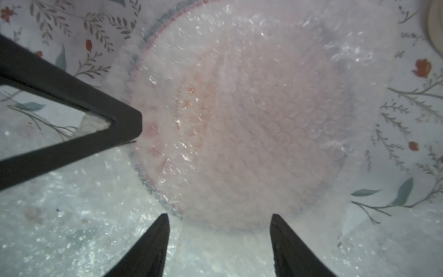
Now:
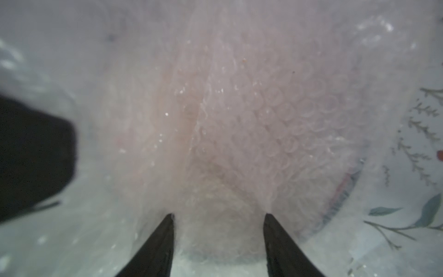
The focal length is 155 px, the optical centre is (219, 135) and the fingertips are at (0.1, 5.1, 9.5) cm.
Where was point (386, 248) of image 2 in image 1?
[369, 223]
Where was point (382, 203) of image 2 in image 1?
[365, 185]
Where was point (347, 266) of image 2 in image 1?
[337, 240]
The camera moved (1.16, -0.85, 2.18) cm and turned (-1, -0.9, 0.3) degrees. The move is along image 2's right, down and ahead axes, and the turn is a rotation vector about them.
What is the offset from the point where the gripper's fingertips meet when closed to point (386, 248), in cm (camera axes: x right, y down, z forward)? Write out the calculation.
Match in image 1: (369, 223)
Lens distortion: small
Corrected for the turn = (369, 223) rotated by (1, 0.9, -0.3) degrees = (373, 220)
Disparity in y = 220 - 248 = -28 px
Pixels from centre = 220 - 135 = 85 px
Depth = (focal length × move down - pixels from centre × move ahead) / disparity = (155 × (-0.85) - 85 × 2.18) / (-28) = (-131.75 - 185.3) / (-28) = -317.05 / (-28) = 11.3 cm
Right of the camera ≈ 12.2 cm
Down from the camera ≈ 7.7 cm
Offset = (right, down, depth) - fingertips = (12.2, 7.7, 11.3) - (0.1, 5.1, 9.5) = (12.1, 2.6, 1.8) cm
Between the fingers? no
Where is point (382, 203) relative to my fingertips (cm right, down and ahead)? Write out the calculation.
Match in image 1: (365, 185)
Lens distortion: small
Corrected for the turn = (365, 185) rotated by (1, 0.9, -0.3) degrees = (369, 182)
Disparity in y = 182 - 203 = -21 px
Pixels from centre = 182 - 135 = 47 px
Depth = (focal length × move down - pixels from centre × move ahead) / disparity = (155 × (-0.85) - 47 × 2.18) / (-21) = (-131.75 - 102.46) / (-21) = -234.21 / (-21) = 11.2 cm
Right of the camera ≈ 11.8 cm
Down from the camera ≈ 4.5 cm
Offset = (right, down, depth) - fingertips = (11.8, 4.5, 11.2) - (0.1, 5.1, 9.5) = (11.7, -0.6, 1.7) cm
Between the fingers? no
